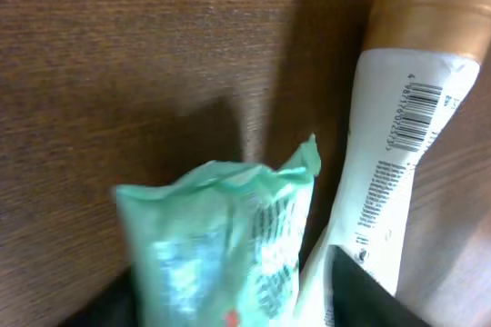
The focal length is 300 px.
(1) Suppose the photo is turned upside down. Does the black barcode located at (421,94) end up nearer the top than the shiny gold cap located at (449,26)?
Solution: yes
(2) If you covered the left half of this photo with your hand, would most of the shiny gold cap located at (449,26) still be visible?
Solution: yes
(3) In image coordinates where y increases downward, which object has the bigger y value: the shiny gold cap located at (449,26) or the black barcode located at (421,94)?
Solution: the black barcode
